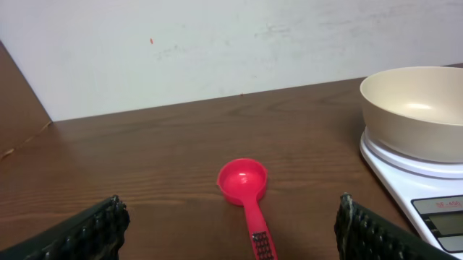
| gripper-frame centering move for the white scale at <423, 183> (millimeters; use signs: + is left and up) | [-214, -97] |
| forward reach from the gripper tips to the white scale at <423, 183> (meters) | 0.138 |
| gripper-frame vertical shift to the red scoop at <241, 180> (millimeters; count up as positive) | -135 |
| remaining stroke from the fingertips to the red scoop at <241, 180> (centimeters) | 19.2 |
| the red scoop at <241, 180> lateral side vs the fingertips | right |
